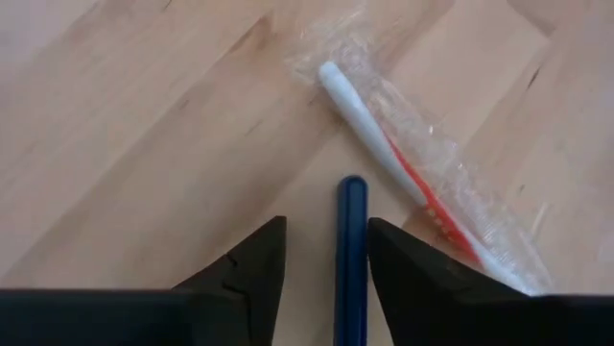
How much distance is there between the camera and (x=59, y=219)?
0.330 feet

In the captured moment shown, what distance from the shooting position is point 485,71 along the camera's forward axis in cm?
12.7

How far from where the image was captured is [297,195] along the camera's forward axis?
11.2 cm

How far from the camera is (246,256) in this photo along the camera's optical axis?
0.074 metres

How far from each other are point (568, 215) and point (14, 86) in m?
0.210

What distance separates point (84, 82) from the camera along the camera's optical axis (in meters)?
0.106

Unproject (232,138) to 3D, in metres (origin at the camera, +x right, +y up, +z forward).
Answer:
(-0.025, 0.013, 0.111)

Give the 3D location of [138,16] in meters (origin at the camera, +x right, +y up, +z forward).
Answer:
(-0.060, 0.057, 0.111)

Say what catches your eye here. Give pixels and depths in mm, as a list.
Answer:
- blue razor (350, 252): 105 mm
- wrapped red-and-white toothbrush (403, 178): 113 mm

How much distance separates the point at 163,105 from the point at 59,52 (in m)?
0.039

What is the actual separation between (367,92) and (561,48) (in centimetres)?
9.1

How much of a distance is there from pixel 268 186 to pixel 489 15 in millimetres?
117

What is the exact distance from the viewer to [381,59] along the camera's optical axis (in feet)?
0.399

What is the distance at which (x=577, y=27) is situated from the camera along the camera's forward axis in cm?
13.6

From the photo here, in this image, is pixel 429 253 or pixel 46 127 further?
pixel 46 127

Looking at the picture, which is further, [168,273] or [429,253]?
[168,273]

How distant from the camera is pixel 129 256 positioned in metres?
0.102

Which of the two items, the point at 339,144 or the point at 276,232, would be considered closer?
the point at 276,232
